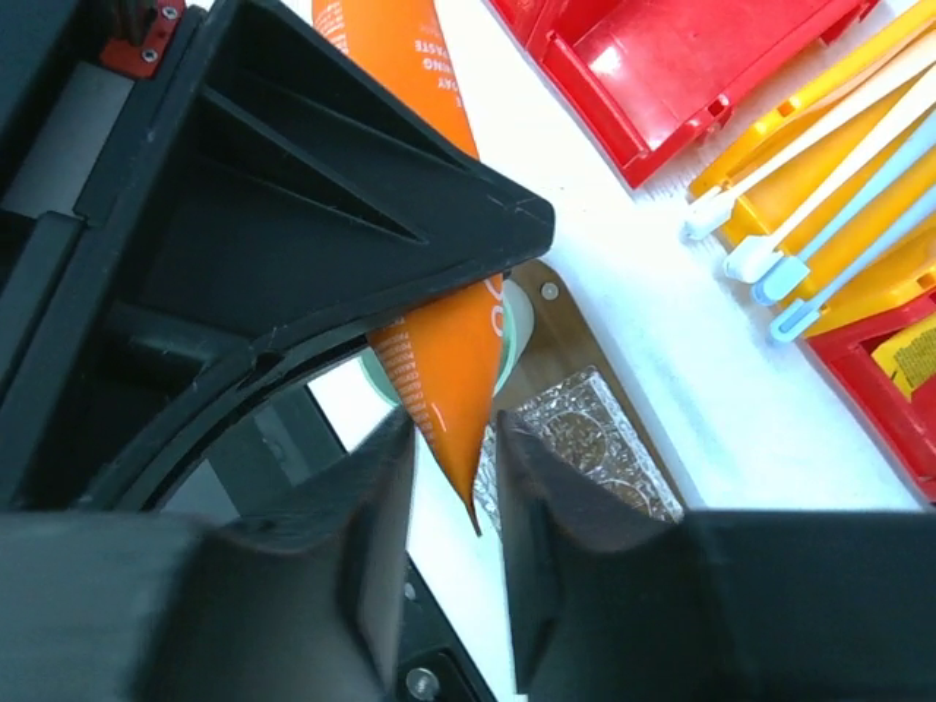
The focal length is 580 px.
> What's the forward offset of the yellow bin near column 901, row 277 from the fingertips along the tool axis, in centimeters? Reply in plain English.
The yellow bin is 14.0 cm ahead.
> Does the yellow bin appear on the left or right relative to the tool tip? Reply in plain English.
Should be right.
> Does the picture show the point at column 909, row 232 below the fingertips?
No.
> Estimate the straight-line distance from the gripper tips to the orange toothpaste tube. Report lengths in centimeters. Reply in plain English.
The orange toothpaste tube is 3.6 cm away.
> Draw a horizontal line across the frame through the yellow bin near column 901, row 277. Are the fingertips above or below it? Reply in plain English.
The fingertips appear below the yellow bin near column 901, row 277 in the frame.
